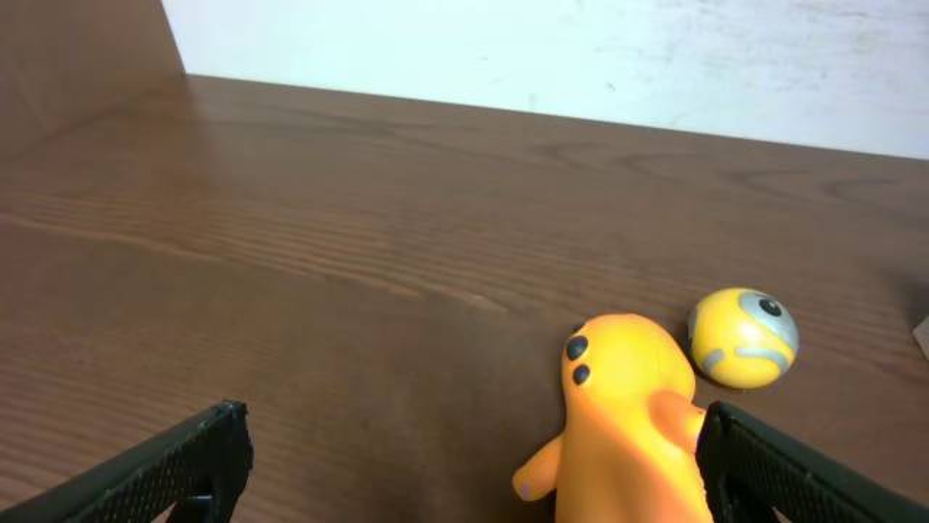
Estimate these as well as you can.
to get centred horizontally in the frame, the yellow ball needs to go left.
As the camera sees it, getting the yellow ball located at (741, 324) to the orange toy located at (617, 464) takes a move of 0.088 m left, 0.047 m down and 0.066 m back.
